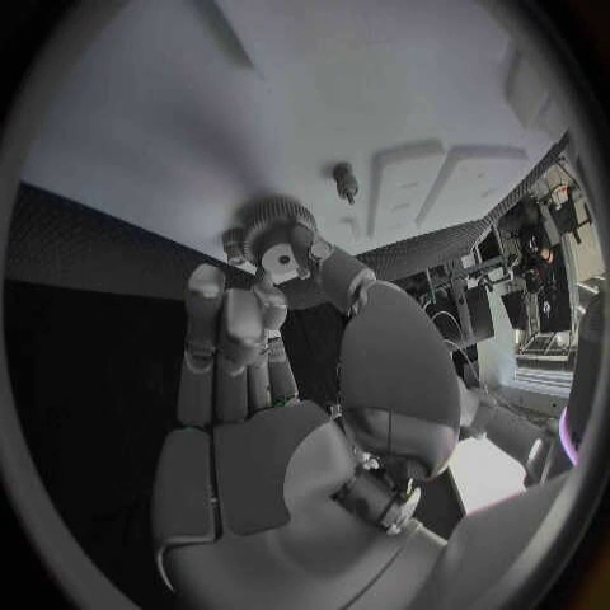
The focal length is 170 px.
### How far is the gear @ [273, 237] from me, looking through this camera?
11.7 centimeters.

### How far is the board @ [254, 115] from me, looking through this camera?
5.7 centimeters.

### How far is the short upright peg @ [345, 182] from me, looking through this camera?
9.4 centimeters.

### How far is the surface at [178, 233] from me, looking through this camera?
11.3 centimeters.

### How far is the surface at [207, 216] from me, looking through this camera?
10.9 centimeters.

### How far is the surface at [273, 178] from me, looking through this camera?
9.6 centimeters.

